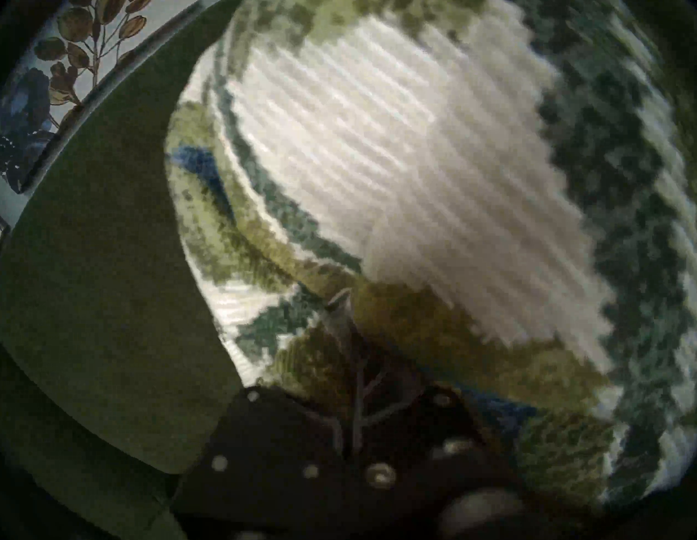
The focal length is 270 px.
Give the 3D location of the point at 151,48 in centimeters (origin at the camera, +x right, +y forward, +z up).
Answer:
(-44.8, 46.4, 50.3)

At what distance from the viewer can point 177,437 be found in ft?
1.118

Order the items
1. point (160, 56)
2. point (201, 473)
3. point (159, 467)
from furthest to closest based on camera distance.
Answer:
point (159, 467) → point (160, 56) → point (201, 473)

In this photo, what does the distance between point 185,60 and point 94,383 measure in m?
0.437

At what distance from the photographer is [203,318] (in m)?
0.318

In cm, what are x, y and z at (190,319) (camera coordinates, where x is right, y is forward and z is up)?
(-19.4, 31.4, -6.1)

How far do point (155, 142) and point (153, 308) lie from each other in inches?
7.82

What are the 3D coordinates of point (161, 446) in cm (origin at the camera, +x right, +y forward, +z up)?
(-28.1, 33.9, -26.4)

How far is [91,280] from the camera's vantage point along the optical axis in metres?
0.274

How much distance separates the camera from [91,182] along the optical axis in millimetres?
264

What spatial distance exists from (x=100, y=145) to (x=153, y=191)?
0.098 meters

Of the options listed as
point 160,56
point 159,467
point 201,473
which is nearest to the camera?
point 201,473

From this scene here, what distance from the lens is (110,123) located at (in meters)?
0.264

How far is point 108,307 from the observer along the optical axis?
11.15 inches

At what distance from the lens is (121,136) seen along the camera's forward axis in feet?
0.882

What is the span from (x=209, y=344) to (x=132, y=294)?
0.111 metres

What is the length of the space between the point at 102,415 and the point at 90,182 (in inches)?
12.59

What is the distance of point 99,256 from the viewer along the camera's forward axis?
0.274 metres

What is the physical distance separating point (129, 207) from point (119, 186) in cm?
2.9

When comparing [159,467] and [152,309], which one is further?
[159,467]

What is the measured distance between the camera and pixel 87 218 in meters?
0.266

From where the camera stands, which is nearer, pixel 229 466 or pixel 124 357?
pixel 229 466

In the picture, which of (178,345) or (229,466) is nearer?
(229,466)
